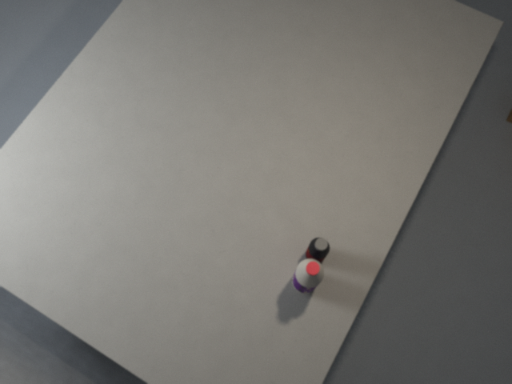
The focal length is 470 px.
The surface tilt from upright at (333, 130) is 90 deg.
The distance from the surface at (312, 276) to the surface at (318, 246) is 0.094 meters.
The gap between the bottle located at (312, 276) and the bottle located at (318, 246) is 0.017 meters.
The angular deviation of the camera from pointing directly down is 19 deg.
